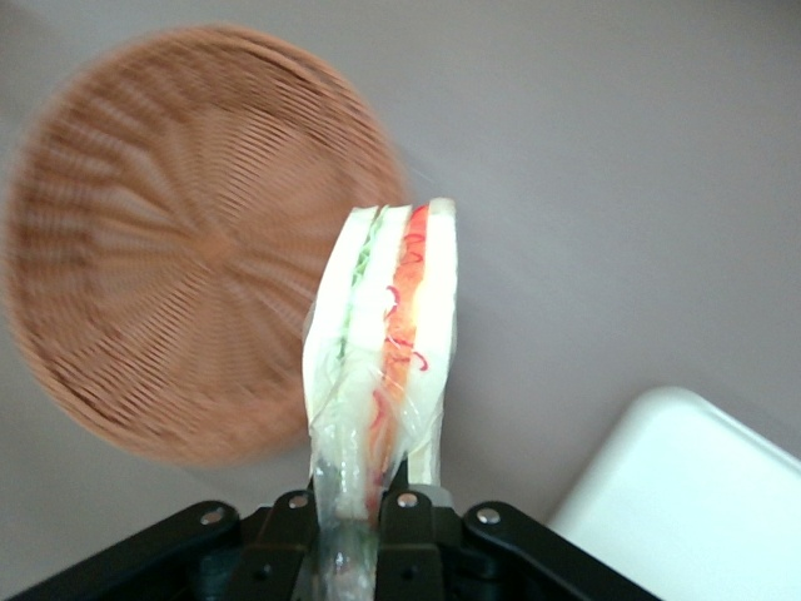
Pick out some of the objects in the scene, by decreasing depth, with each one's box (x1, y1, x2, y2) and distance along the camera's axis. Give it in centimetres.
brown wicker basket: [6, 26, 404, 465]; 36.9 cm
white plastic tray: [551, 388, 801, 601]; 33.5 cm

